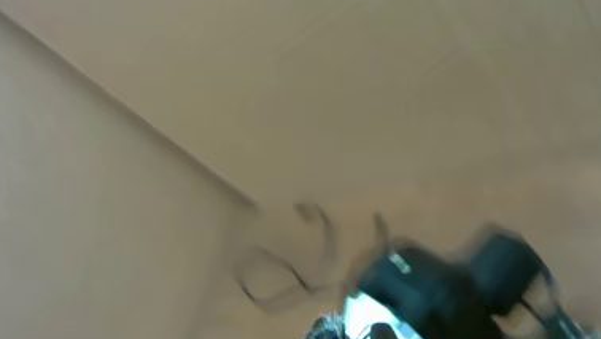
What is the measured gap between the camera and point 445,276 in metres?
0.392

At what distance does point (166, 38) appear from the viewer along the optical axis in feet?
2.680

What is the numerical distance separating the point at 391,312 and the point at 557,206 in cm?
43.9

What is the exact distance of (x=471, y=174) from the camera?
836mm

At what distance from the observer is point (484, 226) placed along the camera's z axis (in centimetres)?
77.9

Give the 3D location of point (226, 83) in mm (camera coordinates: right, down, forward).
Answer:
(-117, -140, 858)

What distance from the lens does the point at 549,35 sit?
56.6cm

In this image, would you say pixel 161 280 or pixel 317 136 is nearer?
pixel 317 136

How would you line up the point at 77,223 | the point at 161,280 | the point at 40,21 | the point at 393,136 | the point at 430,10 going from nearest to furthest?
the point at 430,10, the point at 393,136, the point at 40,21, the point at 77,223, the point at 161,280

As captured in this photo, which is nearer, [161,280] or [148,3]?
[148,3]

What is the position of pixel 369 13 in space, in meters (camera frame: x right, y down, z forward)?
(0.087, -0.195, 0.633)

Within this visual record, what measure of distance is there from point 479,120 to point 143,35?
529mm

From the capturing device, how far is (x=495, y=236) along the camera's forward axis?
18.31 inches

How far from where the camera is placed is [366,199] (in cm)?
101.3

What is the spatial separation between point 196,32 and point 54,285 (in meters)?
0.530

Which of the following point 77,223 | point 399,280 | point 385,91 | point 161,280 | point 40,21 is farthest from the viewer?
point 161,280

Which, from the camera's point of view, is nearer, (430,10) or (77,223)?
(430,10)

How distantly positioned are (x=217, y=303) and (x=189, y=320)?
0.223ft

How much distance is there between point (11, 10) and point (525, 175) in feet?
2.868

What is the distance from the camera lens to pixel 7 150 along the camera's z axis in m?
0.954

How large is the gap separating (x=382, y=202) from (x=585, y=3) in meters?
0.543

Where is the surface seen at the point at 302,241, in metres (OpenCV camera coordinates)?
(0.009, 0.147, 1.080)

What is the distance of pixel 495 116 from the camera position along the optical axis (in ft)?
2.316
